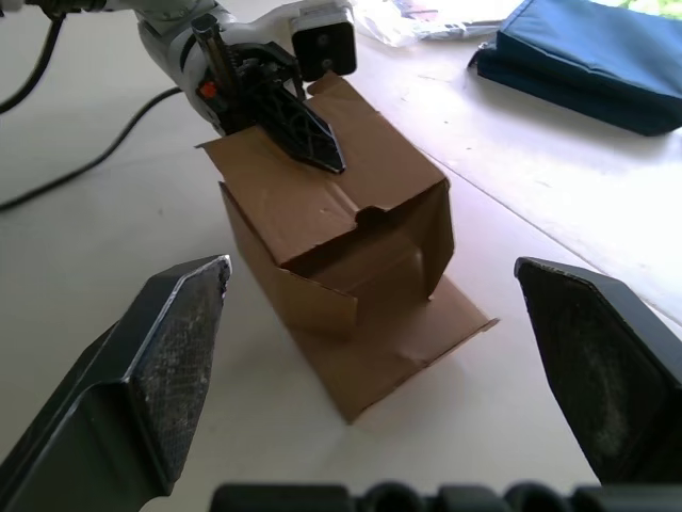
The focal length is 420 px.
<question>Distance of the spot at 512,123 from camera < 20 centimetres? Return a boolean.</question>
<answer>false</answer>
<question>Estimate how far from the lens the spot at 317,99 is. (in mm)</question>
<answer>252 millimetres</answer>
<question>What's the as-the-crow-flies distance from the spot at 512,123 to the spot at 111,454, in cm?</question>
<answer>45.6 centimetres</answer>
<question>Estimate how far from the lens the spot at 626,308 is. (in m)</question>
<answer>0.068 metres</answer>
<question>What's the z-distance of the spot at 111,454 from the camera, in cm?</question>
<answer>5.9 centimetres</answer>
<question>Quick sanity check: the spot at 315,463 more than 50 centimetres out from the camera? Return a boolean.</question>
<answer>false</answer>
